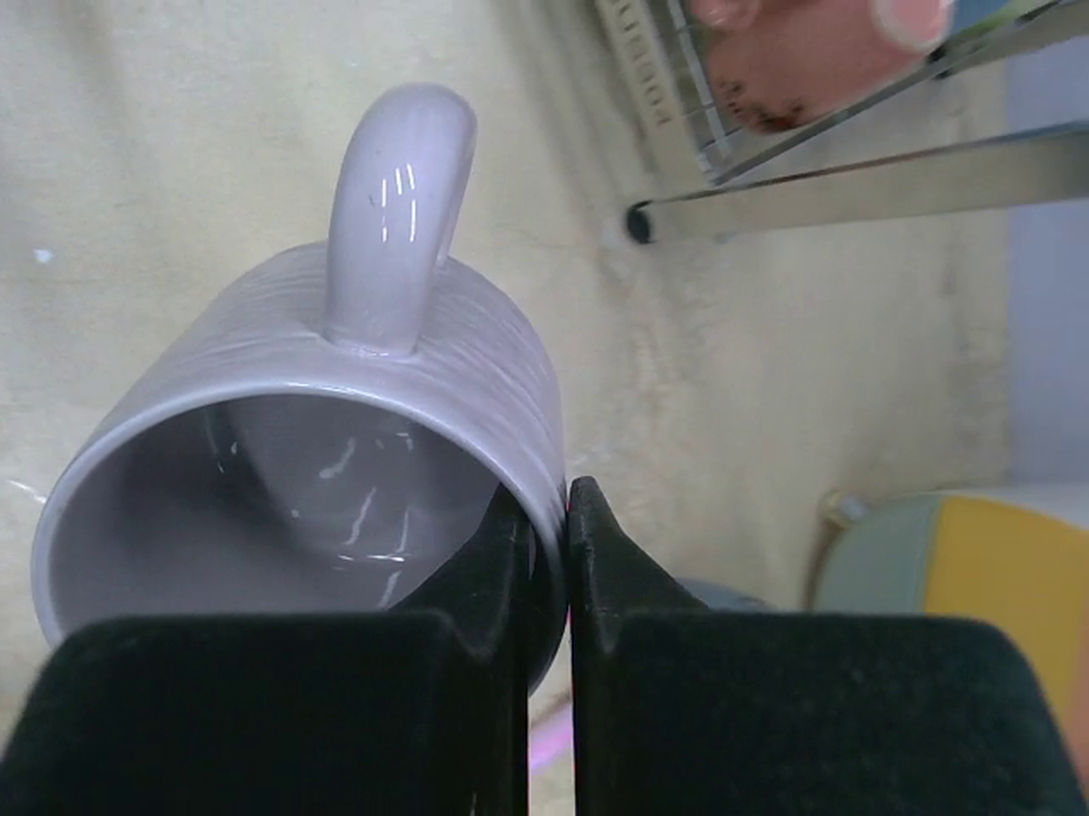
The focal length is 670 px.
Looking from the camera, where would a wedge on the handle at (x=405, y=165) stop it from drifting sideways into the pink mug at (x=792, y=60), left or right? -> Right
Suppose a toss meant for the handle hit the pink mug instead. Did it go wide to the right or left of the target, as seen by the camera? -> Right
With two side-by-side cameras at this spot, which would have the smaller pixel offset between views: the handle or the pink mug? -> The pink mug
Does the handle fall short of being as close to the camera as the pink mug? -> No
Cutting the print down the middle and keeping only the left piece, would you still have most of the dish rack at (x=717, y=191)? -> No
